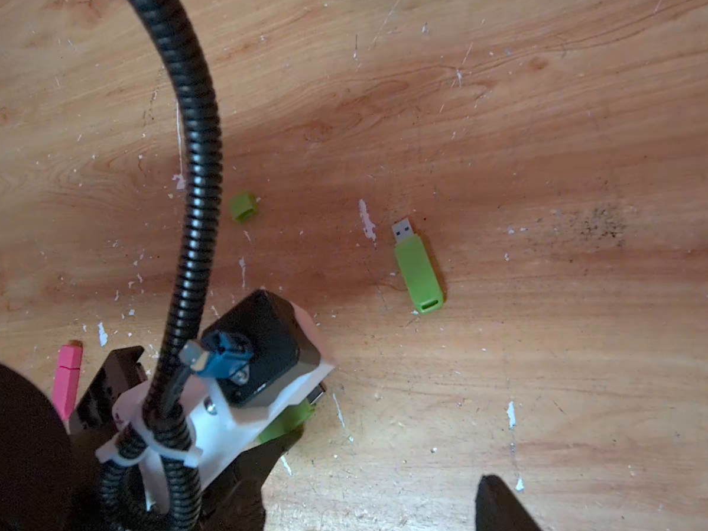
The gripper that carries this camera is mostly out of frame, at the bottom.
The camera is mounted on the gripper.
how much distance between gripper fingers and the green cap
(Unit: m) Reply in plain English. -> The green cap lies roughly 0.246 m from the fingertips.
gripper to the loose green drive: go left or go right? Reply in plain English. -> In this image, the loose green drive sits on the gripper's right.
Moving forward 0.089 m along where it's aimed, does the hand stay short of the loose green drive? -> yep
